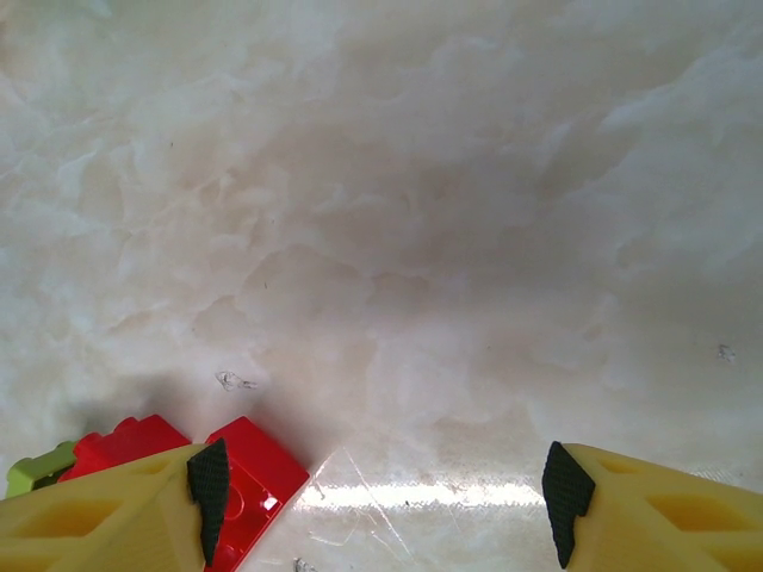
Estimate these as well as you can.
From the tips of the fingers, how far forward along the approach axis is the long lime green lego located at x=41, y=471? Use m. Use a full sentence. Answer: Along the tool axis, the long lime green lego located at x=41, y=471 sits beyond the tool tip by 0.050 metres.
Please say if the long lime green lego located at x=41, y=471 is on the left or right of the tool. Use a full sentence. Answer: To reach the long lime green lego located at x=41, y=471, the hand has to go left.
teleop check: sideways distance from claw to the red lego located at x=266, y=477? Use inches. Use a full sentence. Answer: The lateral offset of the red lego located at x=266, y=477 from the gripper fingertips is 1.4 inches left.
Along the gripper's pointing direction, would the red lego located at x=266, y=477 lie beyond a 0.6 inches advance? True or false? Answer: True.
